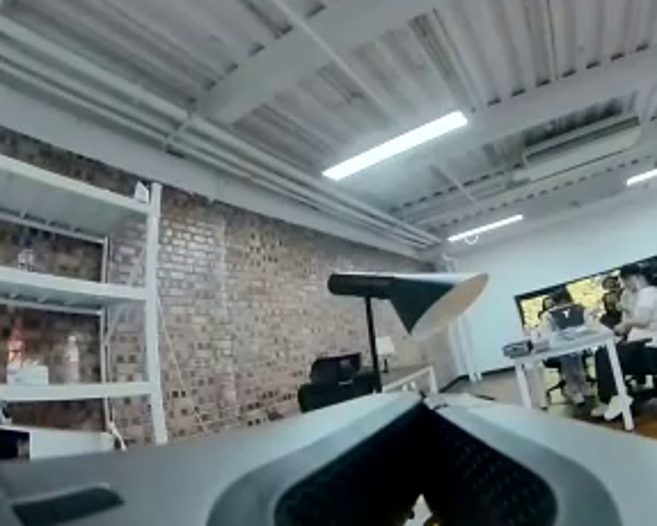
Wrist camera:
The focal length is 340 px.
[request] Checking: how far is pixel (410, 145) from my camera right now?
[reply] 217.4 centimeters
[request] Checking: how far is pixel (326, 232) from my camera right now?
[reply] 379.6 centimeters
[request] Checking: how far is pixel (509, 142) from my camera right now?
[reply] 313.6 centimeters
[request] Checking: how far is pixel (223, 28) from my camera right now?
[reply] 187.3 centimeters
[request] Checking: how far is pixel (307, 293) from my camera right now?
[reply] 337.4 centimeters
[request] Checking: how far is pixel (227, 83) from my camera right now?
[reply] 212.9 centimeters
